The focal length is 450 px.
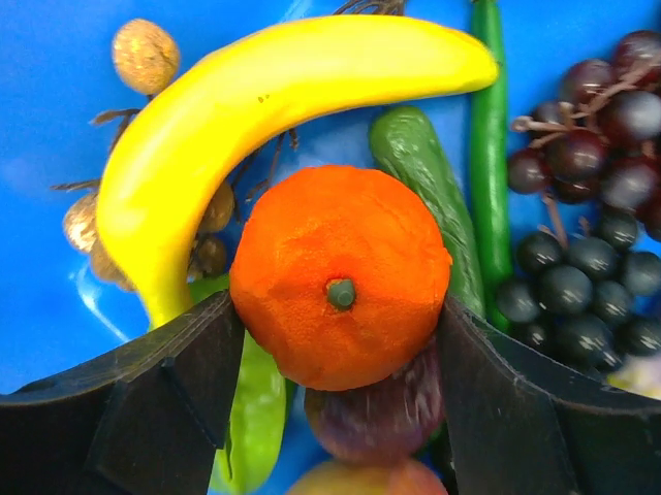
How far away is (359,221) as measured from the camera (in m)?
0.12

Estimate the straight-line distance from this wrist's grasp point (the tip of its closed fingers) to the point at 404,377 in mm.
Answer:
40

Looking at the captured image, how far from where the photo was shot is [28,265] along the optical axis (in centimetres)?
18.3

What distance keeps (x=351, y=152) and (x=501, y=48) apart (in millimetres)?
75

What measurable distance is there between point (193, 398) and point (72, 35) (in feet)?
0.33

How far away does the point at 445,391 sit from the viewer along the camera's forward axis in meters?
0.12

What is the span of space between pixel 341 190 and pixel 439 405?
93 mm

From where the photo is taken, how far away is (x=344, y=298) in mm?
117

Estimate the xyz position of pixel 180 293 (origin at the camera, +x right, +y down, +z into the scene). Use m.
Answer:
(-0.049, 0.015, 0.150)

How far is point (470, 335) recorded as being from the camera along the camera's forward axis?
10.1cm

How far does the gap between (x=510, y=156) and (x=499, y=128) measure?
0.046ft

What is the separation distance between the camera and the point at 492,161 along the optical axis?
0.18 metres

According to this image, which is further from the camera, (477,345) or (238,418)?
(238,418)

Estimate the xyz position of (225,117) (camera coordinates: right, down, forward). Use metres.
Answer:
(-0.030, -0.038, 0.131)

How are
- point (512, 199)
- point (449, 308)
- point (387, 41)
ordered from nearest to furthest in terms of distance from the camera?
1. point (449, 308)
2. point (387, 41)
3. point (512, 199)

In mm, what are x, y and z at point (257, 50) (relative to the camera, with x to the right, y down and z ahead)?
(-21, -58, 132)

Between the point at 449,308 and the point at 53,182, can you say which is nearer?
the point at 449,308

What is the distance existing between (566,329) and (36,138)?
0.19 meters

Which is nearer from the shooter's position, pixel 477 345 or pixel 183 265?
pixel 477 345

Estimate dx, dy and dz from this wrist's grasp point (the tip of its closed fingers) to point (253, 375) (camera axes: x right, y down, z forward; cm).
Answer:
(-3.2, 3.1, 2.2)

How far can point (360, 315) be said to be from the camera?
4.71 inches

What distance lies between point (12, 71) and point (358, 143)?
12.3 cm

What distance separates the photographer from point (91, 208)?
0.566 ft

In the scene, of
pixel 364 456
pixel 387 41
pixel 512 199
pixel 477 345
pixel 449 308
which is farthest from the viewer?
pixel 512 199

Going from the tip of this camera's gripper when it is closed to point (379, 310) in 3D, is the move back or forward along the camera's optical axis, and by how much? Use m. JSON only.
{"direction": "back", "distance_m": 0.030}

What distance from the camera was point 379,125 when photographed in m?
0.18

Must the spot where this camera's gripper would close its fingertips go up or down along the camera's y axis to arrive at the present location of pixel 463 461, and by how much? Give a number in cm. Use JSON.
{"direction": "down", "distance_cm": 3.2}
